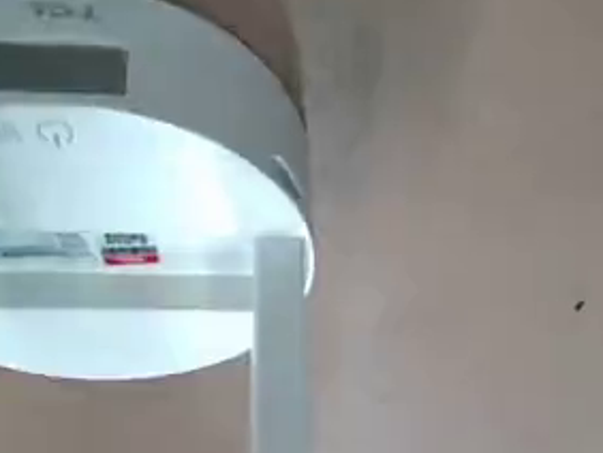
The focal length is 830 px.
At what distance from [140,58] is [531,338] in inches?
8.12

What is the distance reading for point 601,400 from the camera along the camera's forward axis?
0.37 meters

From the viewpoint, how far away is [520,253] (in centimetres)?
27.7

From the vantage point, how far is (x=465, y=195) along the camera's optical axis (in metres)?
0.25

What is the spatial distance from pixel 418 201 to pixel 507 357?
0.11 meters

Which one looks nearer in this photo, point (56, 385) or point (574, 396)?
point (56, 385)

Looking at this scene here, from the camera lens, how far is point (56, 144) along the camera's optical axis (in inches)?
6.84

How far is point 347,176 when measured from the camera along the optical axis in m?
0.24

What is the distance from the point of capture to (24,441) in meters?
0.38

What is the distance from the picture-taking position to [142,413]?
0.36 meters

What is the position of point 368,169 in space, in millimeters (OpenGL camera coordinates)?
(19, 15, -240)

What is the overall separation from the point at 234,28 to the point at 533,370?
0.21 meters

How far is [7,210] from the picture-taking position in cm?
19.1

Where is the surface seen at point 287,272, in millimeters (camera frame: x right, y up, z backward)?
(-3, -11, -199)

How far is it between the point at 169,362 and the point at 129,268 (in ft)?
0.12

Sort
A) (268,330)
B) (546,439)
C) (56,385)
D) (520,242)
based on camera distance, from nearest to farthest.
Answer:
1. (268,330)
2. (520,242)
3. (56,385)
4. (546,439)

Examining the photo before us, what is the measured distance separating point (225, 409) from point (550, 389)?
145mm

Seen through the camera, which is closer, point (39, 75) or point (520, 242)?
point (39, 75)

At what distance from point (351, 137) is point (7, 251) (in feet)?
0.31

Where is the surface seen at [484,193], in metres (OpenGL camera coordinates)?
(0.055, 0.009, -0.251)

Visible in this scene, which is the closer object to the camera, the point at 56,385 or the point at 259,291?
the point at 259,291

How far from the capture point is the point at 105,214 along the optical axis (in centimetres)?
19.3

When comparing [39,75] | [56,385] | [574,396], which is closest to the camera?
[39,75]
